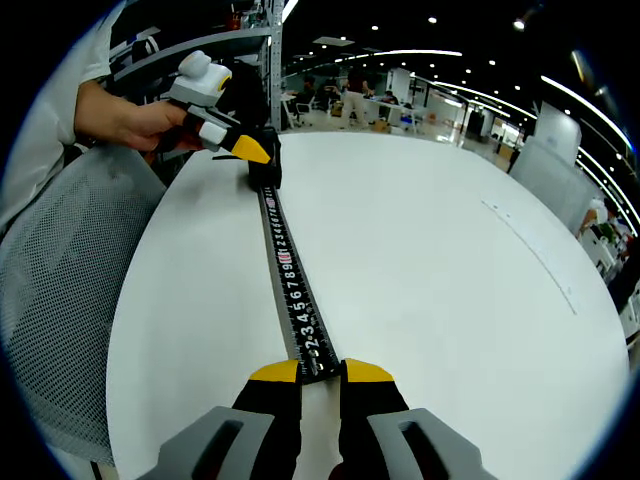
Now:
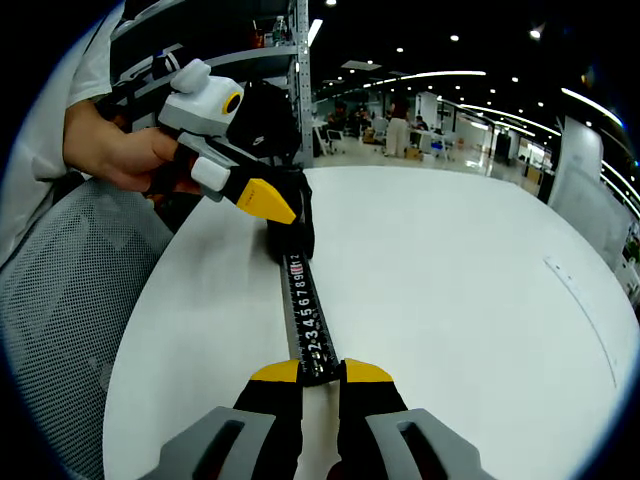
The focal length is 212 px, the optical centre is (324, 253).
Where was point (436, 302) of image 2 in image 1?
[374, 212]
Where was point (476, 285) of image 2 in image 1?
[410, 206]
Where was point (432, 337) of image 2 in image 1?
[370, 230]
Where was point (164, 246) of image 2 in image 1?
[159, 198]
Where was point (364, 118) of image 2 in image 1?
[333, 92]
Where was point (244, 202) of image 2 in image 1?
[237, 150]
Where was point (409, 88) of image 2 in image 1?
[382, 64]
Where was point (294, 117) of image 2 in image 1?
[264, 92]
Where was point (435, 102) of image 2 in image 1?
[408, 78]
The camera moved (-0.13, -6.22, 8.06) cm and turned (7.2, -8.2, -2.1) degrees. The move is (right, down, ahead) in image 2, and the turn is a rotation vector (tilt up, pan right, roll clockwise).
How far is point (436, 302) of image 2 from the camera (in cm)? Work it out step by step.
In image 1: (374, 212)
Lens distortion: too large to triangulate
Depth by eye ≈ 17.4 cm
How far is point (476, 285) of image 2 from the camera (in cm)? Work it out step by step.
In image 1: (410, 206)
Lens distortion: too large to triangulate
Depth by eye ≈ 18.5 cm
